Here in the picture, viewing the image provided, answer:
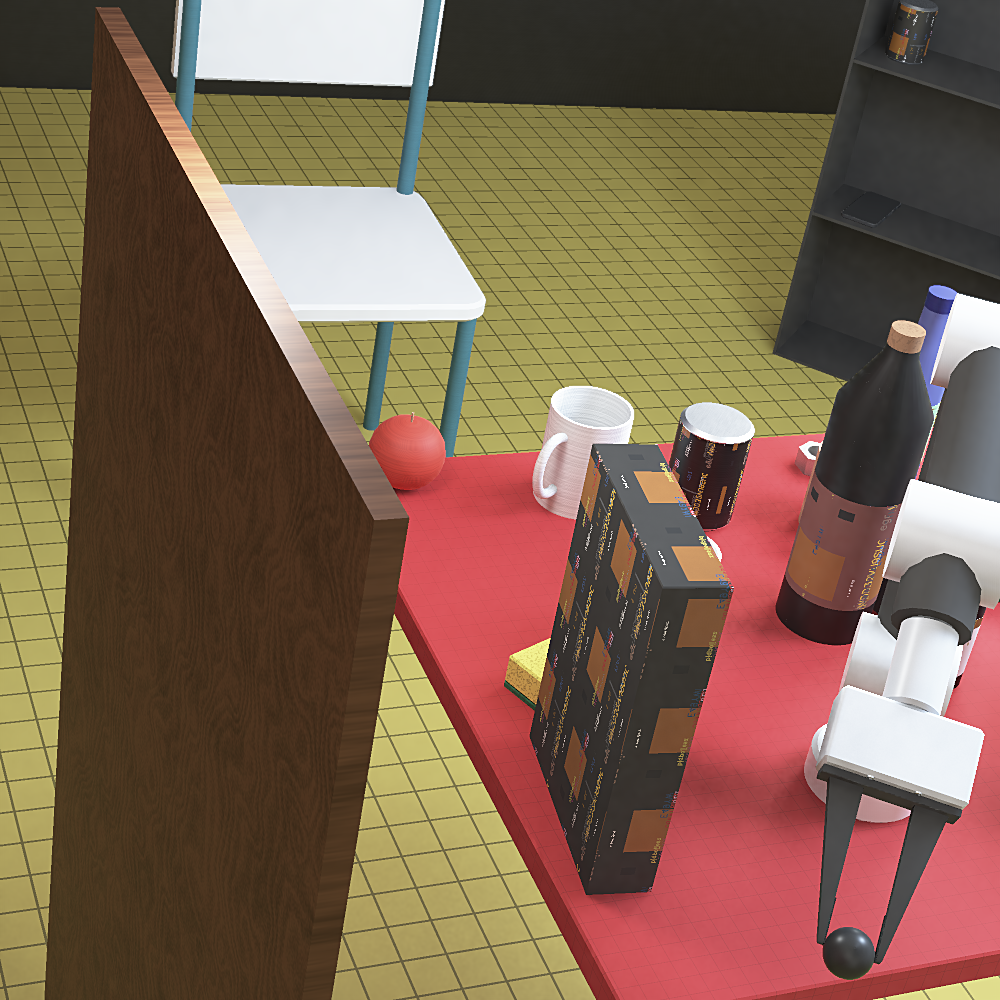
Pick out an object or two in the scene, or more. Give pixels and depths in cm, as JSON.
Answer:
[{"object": "ball", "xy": [848, 953], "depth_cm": 130.0}, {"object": "mug", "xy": [573, 441], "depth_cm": 190.8}]

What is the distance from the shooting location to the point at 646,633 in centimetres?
138.4

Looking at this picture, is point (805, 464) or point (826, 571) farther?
point (805, 464)

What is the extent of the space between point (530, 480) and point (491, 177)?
266.3cm

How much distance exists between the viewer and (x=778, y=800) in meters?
1.639

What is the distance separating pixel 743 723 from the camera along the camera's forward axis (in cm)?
171.9

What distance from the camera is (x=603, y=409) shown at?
1972mm

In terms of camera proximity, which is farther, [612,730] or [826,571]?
[826,571]

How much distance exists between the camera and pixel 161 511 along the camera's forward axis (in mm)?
1533

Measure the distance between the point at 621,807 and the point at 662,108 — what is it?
3.864m

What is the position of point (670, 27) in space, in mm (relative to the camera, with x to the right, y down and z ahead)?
(429, -1189, 4985)

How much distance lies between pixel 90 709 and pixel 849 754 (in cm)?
80.8

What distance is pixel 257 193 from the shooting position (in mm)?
3198

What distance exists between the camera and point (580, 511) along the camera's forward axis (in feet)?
5.018

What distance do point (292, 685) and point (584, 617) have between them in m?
0.350

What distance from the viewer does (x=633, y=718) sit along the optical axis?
1.416 m

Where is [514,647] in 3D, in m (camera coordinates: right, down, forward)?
(0.013, 0.131, 1.759)
